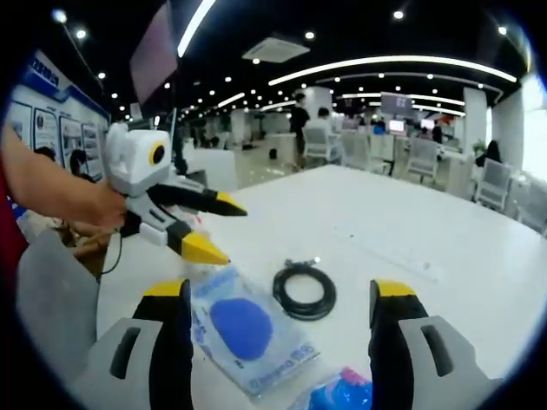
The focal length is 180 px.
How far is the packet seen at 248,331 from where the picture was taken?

Its depth is about 206mm.

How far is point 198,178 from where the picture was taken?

Its depth is about 1960mm.

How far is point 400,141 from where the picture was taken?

Its depth is about 2552mm.

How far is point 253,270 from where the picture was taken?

Its depth is about 338mm.

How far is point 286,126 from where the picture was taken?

Its depth is about 5099mm.

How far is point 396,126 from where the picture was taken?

Its depth is about 2387mm.

